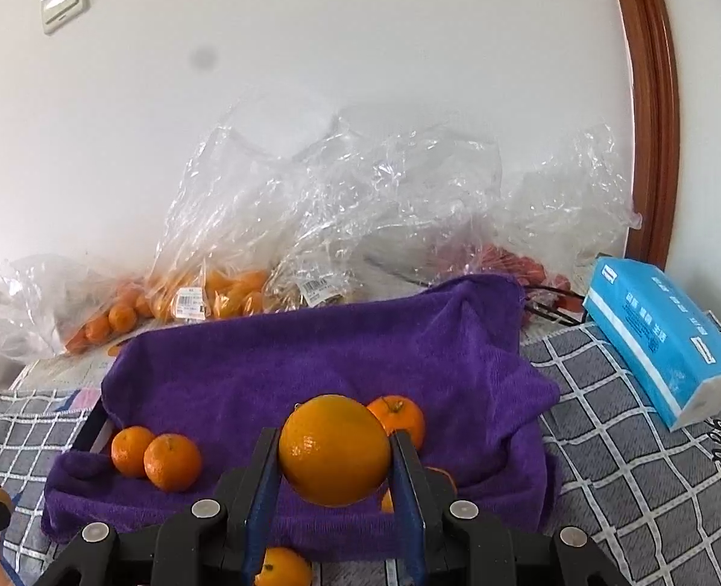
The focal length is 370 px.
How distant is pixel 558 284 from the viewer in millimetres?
353

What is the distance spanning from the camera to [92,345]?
1.308 ft

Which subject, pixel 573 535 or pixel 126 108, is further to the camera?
pixel 126 108

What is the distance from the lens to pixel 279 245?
16.18 inches

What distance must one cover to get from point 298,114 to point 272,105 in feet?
0.112

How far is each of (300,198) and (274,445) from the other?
1.081 feet

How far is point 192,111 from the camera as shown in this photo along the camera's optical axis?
0.401m

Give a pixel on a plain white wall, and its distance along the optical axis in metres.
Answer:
(328,115), 0.414 metres

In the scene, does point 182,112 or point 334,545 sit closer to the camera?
point 334,545

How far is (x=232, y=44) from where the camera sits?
0.366 m

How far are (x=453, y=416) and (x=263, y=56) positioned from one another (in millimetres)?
438

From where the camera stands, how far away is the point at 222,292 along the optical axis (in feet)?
1.282

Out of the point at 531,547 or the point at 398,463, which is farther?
the point at 398,463

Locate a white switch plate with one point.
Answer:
[62,2]

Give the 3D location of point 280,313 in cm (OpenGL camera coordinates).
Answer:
(-7.4, -1.8, -33.5)

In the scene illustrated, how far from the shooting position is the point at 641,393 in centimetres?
22.1

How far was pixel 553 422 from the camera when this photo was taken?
0.748 feet

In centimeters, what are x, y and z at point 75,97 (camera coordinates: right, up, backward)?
(-40.0, 30.8, -36.7)

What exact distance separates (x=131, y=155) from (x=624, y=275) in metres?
0.585
